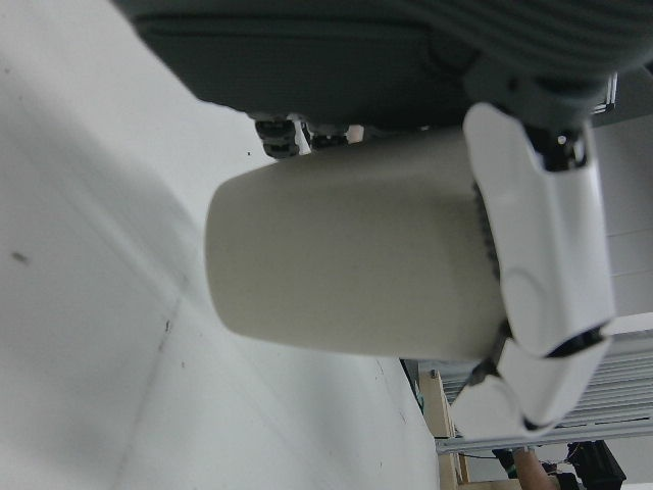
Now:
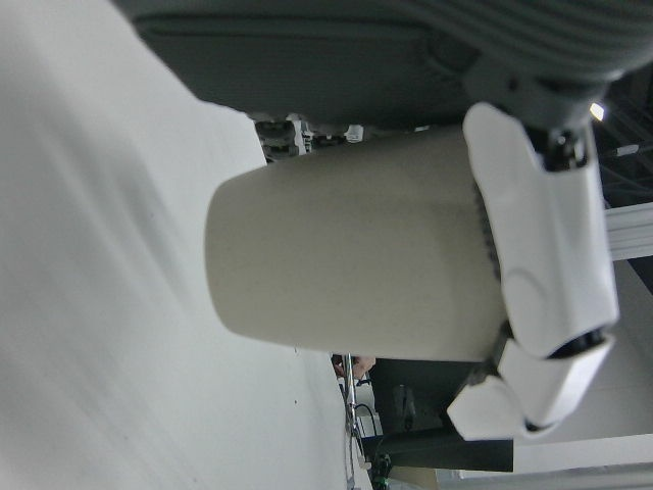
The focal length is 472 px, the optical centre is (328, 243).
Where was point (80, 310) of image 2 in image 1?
out of view
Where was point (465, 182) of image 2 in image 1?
moved
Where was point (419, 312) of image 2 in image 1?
moved
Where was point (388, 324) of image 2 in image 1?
moved
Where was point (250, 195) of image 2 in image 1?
moved
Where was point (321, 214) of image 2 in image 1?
moved
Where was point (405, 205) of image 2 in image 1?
moved
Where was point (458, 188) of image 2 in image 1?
moved
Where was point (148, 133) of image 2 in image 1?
out of view
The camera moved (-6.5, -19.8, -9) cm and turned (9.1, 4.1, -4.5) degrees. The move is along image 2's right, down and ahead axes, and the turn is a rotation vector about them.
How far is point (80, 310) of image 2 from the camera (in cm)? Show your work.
Match in image 1: out of view, so can't triangulate
Estimated depth ~ 21.5 cm
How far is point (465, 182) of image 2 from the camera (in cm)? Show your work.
Match in image 1: it moved, so can't triangulate
Estimated depth ~ 10.2 cm
